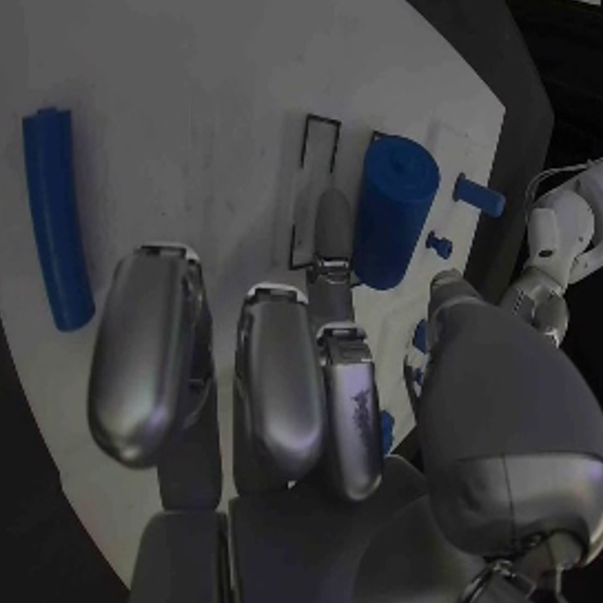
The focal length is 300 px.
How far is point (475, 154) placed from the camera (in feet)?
0.74

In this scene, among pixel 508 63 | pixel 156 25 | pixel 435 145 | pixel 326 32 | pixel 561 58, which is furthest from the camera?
pixel 561 58

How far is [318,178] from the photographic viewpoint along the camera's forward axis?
0.453 feet

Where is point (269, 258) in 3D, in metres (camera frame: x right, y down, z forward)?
(-0.015, -0.016, 0.140)

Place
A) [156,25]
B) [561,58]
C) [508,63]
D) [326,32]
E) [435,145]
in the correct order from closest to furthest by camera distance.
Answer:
[156,25] < [326,32] < [435,145] < [508,63] < [561,58]

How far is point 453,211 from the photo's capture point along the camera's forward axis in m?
0.23

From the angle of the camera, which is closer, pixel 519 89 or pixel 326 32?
pixel 326 32

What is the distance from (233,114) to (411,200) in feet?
0.26

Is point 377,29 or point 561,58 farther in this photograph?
point 561,58

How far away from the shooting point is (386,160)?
0.13m

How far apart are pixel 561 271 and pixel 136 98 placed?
1.279 ft

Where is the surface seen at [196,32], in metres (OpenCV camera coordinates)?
(-0.041, -0.071, 0.085)

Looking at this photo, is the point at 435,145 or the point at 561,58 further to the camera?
the point at 561,58

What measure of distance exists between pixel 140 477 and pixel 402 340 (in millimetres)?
214

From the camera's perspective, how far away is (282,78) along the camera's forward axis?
4.32 inches

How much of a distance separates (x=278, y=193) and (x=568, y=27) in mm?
1646

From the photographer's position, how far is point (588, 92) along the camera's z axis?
743 mm

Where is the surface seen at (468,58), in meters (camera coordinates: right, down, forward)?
(0.122, -0.155, 0.177)

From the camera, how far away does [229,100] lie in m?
0.10

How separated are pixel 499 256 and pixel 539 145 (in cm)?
20.1

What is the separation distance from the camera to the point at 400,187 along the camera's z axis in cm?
12.4

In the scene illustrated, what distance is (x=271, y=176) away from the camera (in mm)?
125

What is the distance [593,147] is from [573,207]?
1105 millimetres
